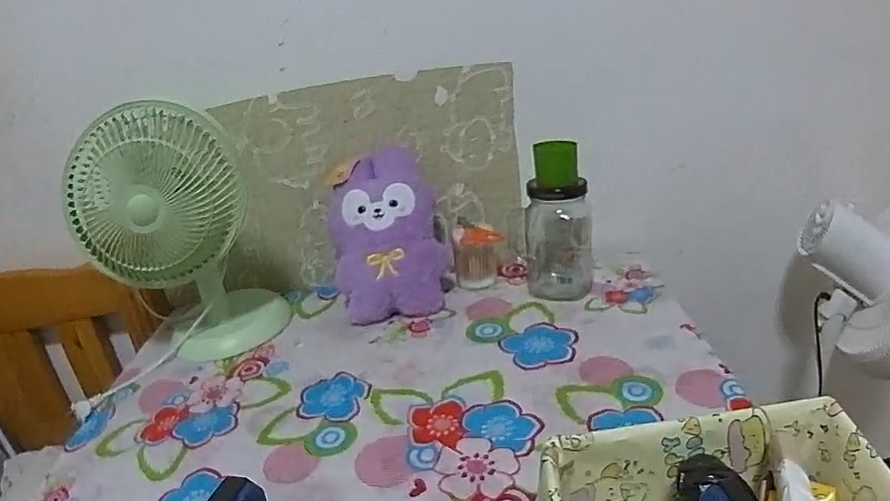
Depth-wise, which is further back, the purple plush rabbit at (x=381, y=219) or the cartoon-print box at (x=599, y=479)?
That would be the purple plush rabbit.
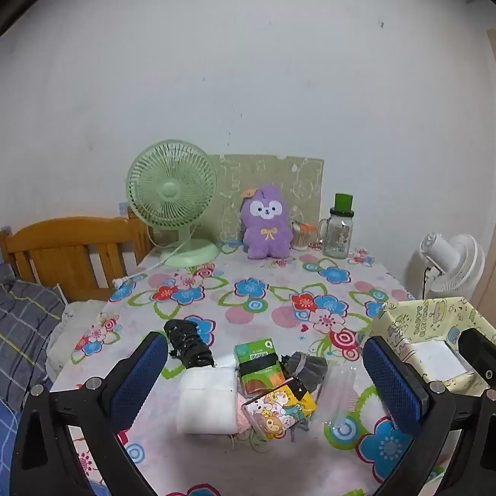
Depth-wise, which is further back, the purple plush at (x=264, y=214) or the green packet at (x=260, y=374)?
That would be the purple plush.
